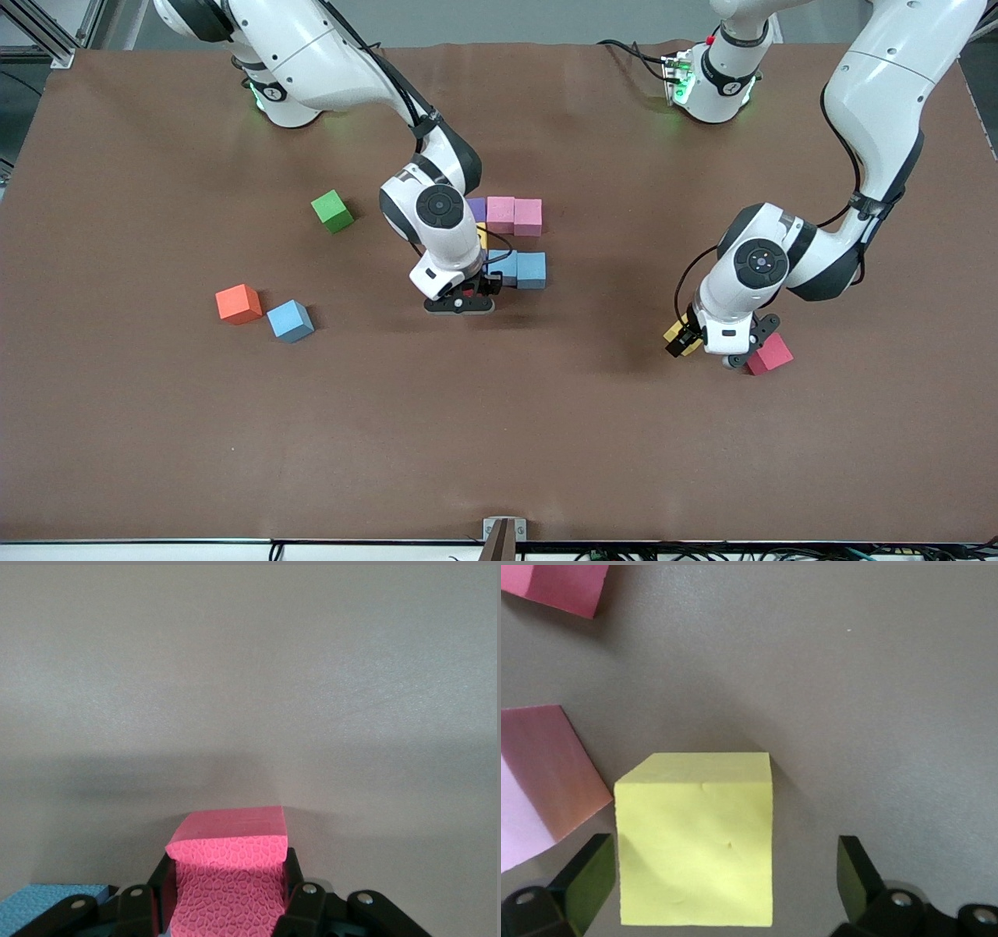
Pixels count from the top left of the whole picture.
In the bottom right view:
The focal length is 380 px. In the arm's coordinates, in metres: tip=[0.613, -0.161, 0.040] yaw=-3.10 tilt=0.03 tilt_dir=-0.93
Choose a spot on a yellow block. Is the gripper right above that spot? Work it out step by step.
Yellow block: pixel (695, 838)
Where the gripper would land: (726, 856)
Error right in the image ≈ -0.010 m
Error up in the image ≈ 0.014 m
Image right, in the arm's axes = (cos(yaw), sin(yaw)) = (cos(-3.10), sin(-3.10)) = (-0.999, -0.042)
Image up, in the arm's axes = (-sin(yaw), cos(yaw)) = (0.042, -0.999)
Move = error right · image right + error up · image up = -0.010 · (-0.999, -0.042) + 0.014 · (0.042, -0.999) = (0.011, -0.014) m
Goal = tip + move = (0.613, -0.161) + (0.011, -0.014) = (0.624, -0.175) m
Length of the move = √(0.011² + (-0.014)²) = 0.018 m
Lined up (within 0.02 m)? 0.018 < 0.02, so yes
